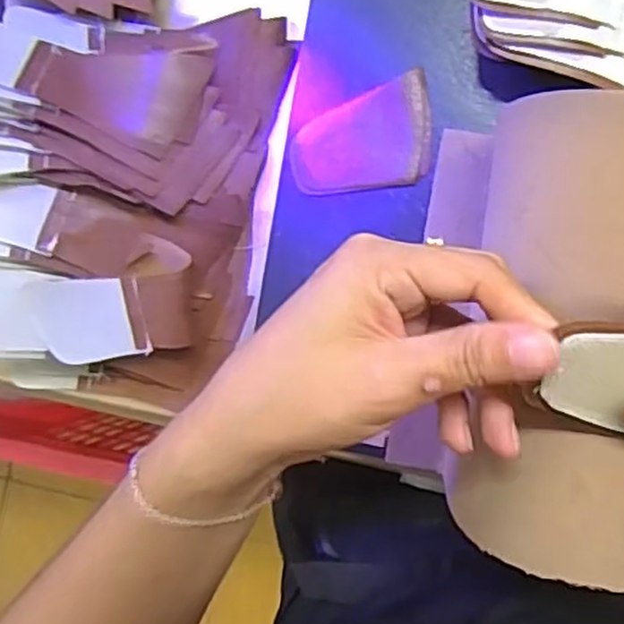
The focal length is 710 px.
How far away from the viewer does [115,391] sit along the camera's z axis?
1.541 ft

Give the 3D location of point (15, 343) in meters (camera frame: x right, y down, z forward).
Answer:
(-0.163, 0.016, 0.435)

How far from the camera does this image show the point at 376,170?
398 mm

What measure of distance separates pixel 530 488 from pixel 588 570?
0.035 meters

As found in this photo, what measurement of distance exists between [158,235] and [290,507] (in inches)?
9.03

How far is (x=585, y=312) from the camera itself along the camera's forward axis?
0.249 metres

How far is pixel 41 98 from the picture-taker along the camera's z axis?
40.3 cm

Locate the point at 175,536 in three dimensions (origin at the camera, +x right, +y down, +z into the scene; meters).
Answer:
(-0.047, 0.080, 0.274)

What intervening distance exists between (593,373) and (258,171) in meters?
0.266

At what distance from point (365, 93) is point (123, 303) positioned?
0.180 metres

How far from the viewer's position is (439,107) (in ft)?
1.266

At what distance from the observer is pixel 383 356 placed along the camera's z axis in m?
0.224

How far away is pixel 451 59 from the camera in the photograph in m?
0.383

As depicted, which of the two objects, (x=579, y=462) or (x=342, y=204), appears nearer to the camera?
(x=579, y=462)

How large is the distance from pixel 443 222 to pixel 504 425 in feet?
0.522

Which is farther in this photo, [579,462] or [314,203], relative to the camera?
[314,203]

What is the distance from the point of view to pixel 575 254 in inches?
9.95

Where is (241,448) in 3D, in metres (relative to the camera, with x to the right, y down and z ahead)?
(-0.021, 0.043, 0.240)

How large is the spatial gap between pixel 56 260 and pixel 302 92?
16.5 cm

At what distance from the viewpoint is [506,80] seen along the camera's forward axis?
0.371 m
